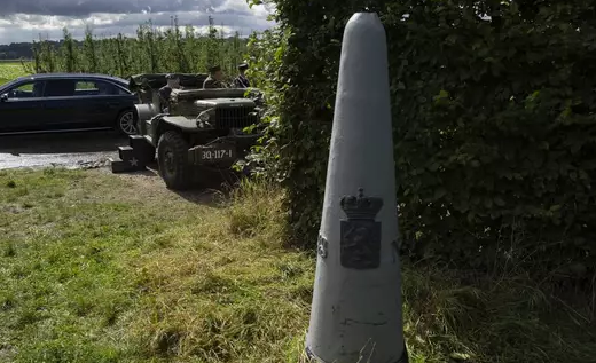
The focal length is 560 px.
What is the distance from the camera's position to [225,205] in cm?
653

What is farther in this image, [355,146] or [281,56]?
[281,56]

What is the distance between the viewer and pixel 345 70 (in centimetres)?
260

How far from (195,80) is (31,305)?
7.01 meters

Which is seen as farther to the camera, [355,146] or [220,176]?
[220,176]

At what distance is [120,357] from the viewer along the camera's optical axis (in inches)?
125

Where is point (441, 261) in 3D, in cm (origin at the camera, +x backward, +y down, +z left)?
(-390, 56, -99)

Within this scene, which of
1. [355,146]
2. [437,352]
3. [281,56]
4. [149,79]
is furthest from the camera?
[149,79]

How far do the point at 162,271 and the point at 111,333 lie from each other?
0.81 metres

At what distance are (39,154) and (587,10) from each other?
35.1 ft

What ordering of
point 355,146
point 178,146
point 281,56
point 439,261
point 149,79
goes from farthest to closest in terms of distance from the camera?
1. point 149,79
2. point 178,146
3. point 281,56
4. point 439,261
5. point 355,146

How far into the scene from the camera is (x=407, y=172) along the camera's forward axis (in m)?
3.89

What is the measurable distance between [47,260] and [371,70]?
11.7 feet

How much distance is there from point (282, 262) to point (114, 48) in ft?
73.0

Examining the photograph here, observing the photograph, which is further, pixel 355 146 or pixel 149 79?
pixel 149 79

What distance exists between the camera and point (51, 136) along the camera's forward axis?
13.4m

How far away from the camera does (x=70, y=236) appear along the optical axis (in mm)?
5533

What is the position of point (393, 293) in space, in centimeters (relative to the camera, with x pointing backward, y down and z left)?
(-264, 53, -45)

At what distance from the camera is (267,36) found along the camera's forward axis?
16.4 feet

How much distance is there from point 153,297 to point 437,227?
2.04 metres

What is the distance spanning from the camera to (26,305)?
3.92 meters

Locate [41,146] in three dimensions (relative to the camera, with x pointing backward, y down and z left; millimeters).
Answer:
(-12415, -803, 5786)

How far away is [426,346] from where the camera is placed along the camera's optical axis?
318 centimetres
